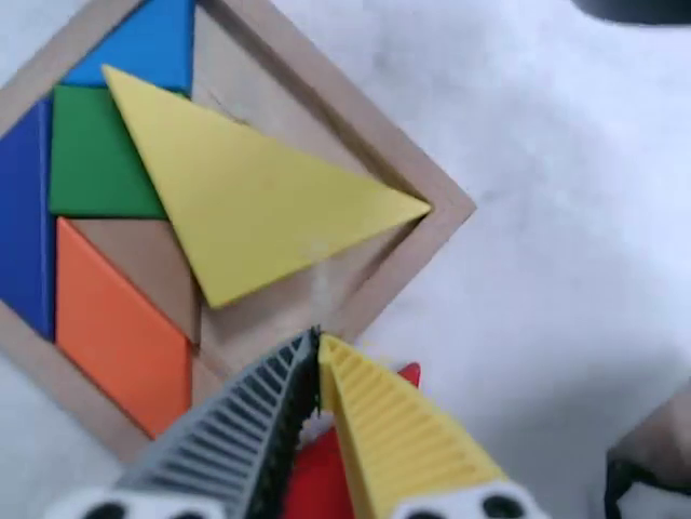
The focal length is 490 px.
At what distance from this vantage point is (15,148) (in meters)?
0.135

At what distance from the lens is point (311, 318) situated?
14.7cm

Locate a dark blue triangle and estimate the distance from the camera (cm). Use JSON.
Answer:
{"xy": [28, 207], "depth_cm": 13.5}

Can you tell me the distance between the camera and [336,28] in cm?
15.4

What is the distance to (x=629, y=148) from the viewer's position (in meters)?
0.158

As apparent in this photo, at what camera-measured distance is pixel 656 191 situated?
158mm

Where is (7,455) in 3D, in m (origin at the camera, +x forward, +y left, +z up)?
(0.139, 0.097, -0.056)

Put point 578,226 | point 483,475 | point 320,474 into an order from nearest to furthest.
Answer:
1. point 483,475
2. point 320,474
3. point 578,226

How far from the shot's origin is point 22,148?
13.5 centimetres

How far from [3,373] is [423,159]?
13.7cm

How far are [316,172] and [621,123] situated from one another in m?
0.101

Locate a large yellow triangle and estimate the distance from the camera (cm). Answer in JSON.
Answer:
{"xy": [259, 207], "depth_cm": 13.7}

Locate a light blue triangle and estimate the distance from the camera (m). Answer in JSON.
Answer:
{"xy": [146, 43], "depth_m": 0.138}

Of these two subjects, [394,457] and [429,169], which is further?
[429,169]

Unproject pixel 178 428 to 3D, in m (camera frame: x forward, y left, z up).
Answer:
(0.090, 0.031, -0.031)

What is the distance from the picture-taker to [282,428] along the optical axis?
96mm

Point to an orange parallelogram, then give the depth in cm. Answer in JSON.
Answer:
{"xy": [118, 323], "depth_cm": 13.6}

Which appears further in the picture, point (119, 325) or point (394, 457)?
point (119, 325)

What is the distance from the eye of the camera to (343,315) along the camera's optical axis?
0.468 ft

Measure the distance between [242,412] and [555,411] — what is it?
102 mm

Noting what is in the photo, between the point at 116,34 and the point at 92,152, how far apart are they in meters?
0.034
